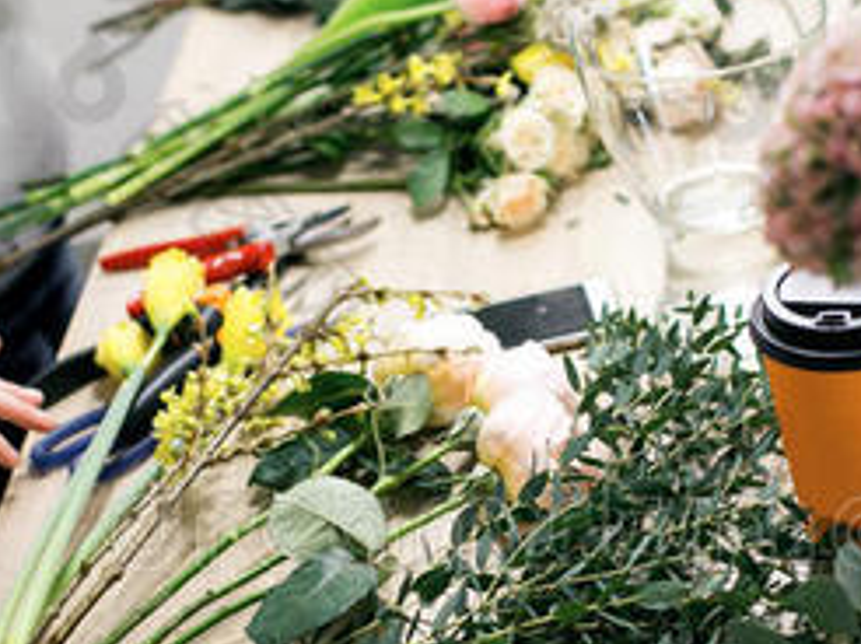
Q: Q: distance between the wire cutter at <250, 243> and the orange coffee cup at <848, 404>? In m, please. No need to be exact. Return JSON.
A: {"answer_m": 0.60}
